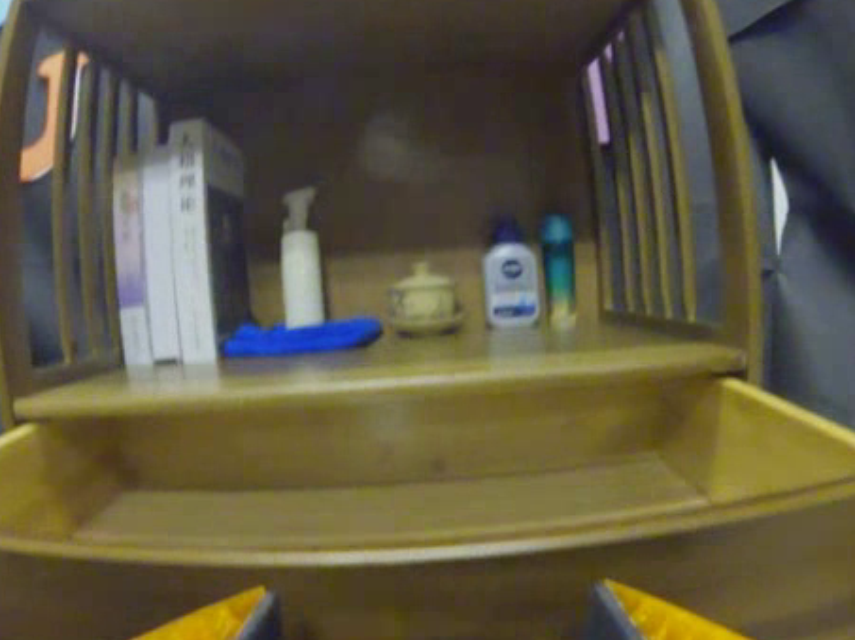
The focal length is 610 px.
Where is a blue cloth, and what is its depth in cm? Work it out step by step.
Position in the image: (302, 336)
Edges: (223, 344), (381, 333)
Apparent size = sqrt((381 - 223)^2 + (344 - 333)^2) = 158 px
True size: about 15.6 cm
Distance from the camera = focal length * true size / apparent size = 610 * 15.6 / 158 = 60.2 cm
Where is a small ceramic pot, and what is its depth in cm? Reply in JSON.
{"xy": [423, 299], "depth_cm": 64.2}
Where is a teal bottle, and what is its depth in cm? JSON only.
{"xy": [557, 269], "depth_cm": 70.4}
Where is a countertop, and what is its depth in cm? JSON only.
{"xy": [387, 372], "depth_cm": 41.5}
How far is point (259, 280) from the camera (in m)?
0.703
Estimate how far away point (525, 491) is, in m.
0.444
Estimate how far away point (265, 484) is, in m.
0.474
